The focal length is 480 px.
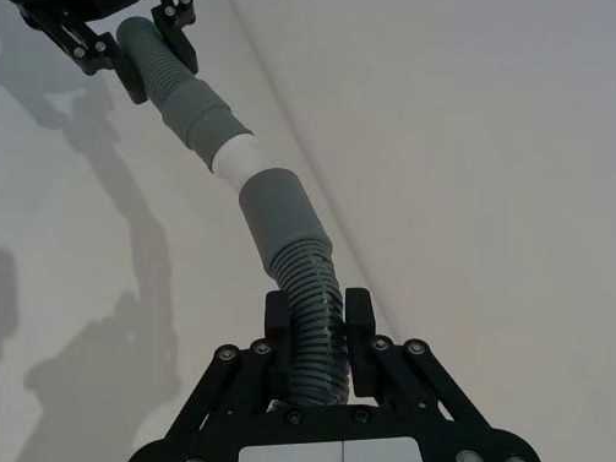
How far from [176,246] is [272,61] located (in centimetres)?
37.2

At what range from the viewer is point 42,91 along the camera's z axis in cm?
32.3

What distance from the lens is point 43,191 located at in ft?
0.94

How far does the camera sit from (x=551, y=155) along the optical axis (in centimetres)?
45.9

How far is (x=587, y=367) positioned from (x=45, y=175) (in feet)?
1.61

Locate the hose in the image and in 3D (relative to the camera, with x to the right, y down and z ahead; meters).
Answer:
(310, 303), at (0.001, 0.025, 0.167)

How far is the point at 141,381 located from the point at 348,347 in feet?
0.55

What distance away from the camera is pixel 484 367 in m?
0.53

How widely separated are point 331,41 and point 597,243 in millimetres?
375

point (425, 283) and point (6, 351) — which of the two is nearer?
point (6, 351)

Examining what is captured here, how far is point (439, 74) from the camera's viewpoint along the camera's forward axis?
51.9 cm

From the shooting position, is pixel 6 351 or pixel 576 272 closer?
pixel 6 351

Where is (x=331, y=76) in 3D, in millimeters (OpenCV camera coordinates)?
(29, -192, 607)

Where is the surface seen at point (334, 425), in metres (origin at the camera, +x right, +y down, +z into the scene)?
(0.006, 0.046, 0.113)

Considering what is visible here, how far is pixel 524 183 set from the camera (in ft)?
1.58

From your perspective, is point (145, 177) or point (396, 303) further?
point (396, 303)

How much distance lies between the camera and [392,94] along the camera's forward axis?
0.56 metres

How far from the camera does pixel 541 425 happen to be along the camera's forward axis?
19.39 inches
